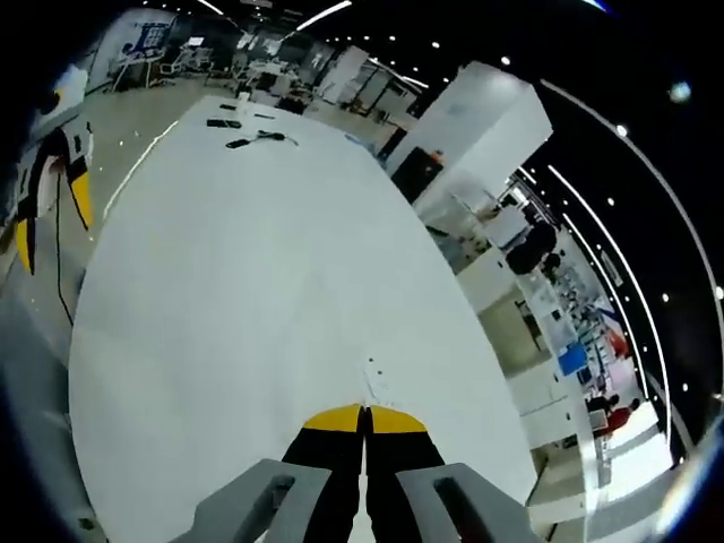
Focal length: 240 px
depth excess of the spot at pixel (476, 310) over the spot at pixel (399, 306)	1.62 metres.
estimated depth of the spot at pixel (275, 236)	0.54 metres.
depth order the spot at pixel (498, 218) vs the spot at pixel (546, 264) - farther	The spot at pixel (546, 264).
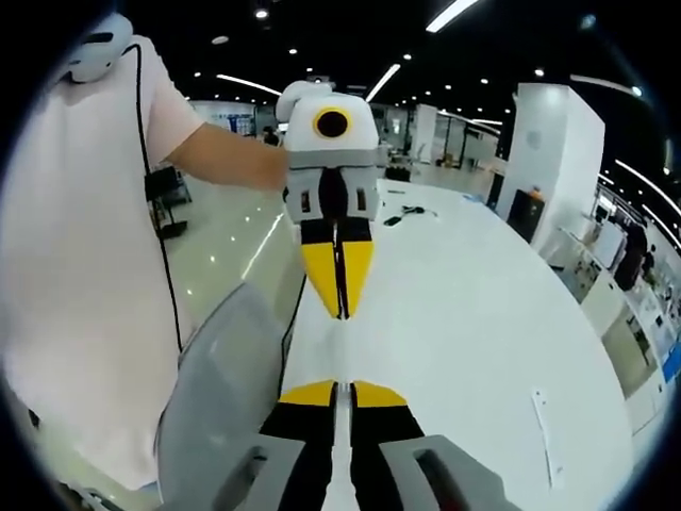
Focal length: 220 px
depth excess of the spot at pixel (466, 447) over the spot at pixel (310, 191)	0.11 metres.
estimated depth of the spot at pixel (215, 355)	0.30 metres.
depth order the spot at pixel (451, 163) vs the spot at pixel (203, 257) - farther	The spot at pixel (451, 163).
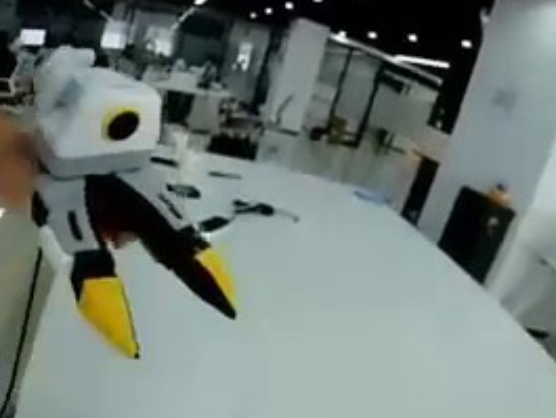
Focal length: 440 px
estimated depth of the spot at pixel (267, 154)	5.71 metres.
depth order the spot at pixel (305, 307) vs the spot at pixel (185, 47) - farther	The spot at pixel (185, 47).
